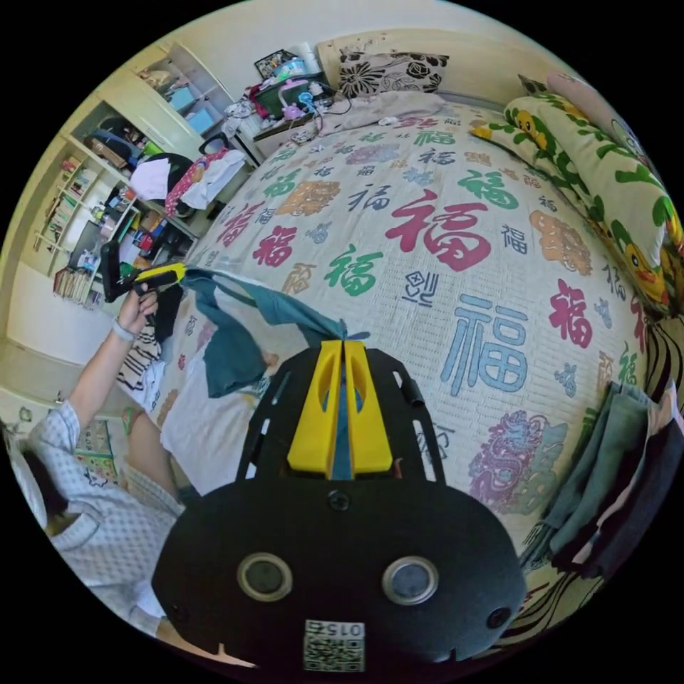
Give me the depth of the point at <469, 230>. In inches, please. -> Approximately 11.0 in.
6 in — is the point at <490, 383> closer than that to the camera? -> Nope.
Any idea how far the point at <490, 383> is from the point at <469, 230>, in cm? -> Approximately 26.3 cm.
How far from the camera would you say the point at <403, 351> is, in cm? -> Approximately 27.1 cm.
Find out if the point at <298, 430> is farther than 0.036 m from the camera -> Yep.
